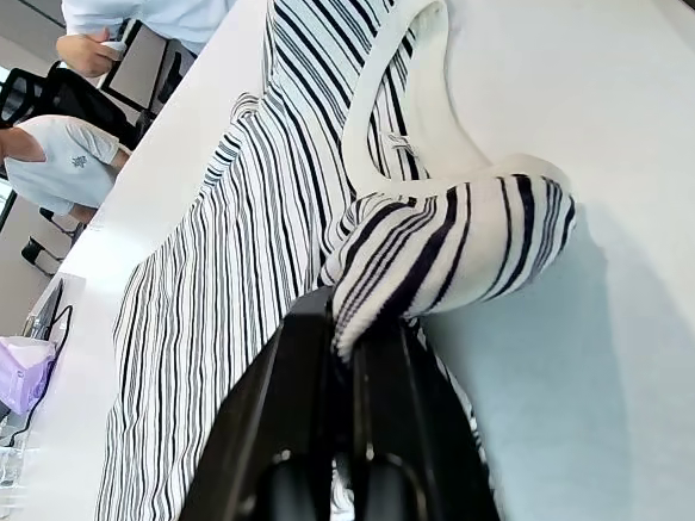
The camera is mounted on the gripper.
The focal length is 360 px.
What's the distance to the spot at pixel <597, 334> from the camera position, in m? 0.103 metres.
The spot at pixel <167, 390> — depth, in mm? 264 millimetres.
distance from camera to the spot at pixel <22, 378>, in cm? 60.5 centimetres.
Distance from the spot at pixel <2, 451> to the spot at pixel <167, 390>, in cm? 55.0 centimetres.
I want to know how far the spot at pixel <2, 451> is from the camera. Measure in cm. 56.0 centimetres.
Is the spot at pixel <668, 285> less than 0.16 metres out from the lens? Yep.
